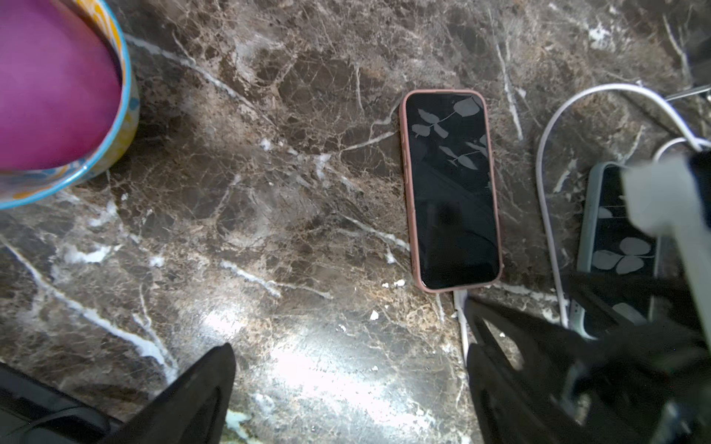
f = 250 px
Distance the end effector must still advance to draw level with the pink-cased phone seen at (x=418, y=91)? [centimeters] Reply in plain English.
The gripper's remaining advance to be level with the pink-cased phone seen at (x=418, y=91) is 15.4 cm.

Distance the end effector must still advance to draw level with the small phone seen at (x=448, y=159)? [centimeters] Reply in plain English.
The gripper's remaining advance to be level with the small phone seen at (x=448, y=159) is 13.1 cm.

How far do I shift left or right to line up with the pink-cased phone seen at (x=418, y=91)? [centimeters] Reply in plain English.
I need to move sideways to line up with the pink-cased phone seen at (x=418, y=91), and the move is 5.5 cm right.

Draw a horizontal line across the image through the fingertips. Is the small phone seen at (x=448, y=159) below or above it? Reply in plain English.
In the image, the small phone seen at (x=448, y=159) is above the fingertips.

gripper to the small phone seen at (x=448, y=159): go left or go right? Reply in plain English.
To center on the small phone seen at (x=448, y=159), the arm must translate right.

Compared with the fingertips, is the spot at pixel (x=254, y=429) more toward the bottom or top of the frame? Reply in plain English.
The spot at pixel (x=254, y=429) is nearer the bottom of the frame than the fingertips.

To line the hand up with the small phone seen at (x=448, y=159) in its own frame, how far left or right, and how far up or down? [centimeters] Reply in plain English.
In the end effector's frame, pointing the fingers straight at the small phone seen at (x=448, y=159) calls for a shift of 7.8 cm right and 3.6 cm up.

